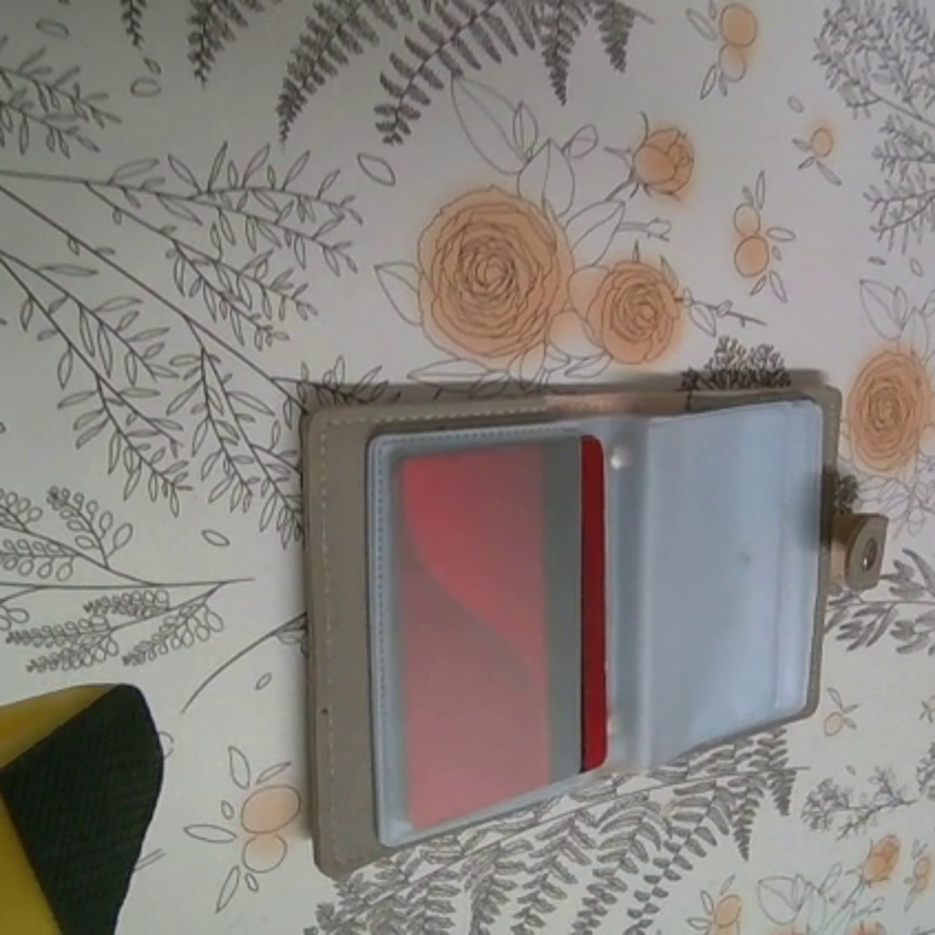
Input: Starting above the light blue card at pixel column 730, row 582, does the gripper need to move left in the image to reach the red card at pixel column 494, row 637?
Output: yes
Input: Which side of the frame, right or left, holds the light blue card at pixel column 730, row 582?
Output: right
